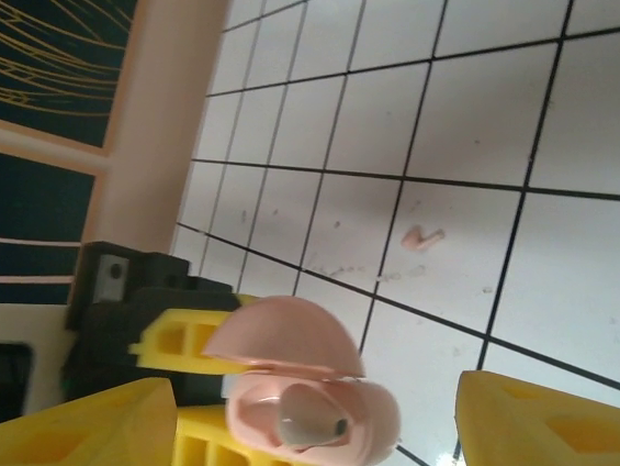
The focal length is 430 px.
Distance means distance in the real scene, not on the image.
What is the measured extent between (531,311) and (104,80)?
25.26 inches

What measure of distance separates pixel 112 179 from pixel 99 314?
1.915ft

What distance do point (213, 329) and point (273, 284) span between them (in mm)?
325

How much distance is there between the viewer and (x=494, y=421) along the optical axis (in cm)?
7.4

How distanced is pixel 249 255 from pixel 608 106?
1.197 feet

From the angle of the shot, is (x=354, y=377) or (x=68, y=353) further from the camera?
(x=68, y=353)

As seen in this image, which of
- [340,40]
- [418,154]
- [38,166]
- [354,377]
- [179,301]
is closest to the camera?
[354,377]

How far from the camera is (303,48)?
1.631 feet

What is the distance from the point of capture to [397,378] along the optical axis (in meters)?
0.330

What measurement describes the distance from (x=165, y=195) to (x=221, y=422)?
636mm

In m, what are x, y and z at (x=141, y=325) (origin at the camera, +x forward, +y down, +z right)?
(0.141, 0.030, -0.056)

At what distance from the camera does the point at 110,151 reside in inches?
25.99

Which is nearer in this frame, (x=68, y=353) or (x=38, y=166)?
(x=68, y=353)

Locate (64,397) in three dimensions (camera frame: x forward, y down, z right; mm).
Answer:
(149, 58, -86)

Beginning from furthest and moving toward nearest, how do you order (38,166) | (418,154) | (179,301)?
(38,166) → (418,154) → (179,301)

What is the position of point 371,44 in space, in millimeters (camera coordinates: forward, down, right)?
(415, -180, 58)

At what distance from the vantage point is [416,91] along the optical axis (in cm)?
36.4

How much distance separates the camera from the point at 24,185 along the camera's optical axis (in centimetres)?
59.8

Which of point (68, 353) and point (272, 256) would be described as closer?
point (68, 353)

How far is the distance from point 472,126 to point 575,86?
6.9 centimetres

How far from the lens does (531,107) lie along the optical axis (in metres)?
0.290

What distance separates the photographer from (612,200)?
0.247 metres

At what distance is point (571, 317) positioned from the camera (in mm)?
251
